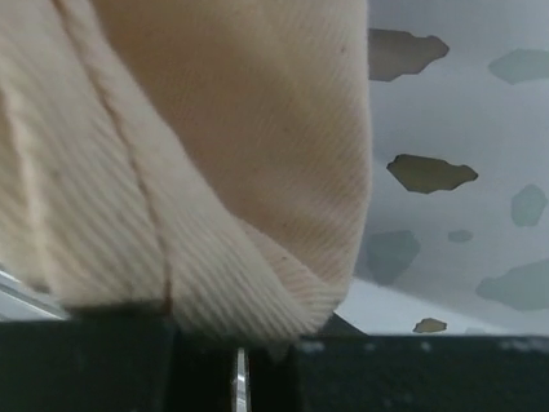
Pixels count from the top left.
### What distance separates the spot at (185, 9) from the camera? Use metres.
0.093 metres

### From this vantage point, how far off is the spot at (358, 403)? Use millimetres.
32 millimetres

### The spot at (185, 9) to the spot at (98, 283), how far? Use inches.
2.2 inches

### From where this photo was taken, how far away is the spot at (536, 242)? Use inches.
4.8 inches

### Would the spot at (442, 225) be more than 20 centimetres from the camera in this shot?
no

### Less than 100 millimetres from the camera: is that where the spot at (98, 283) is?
yes

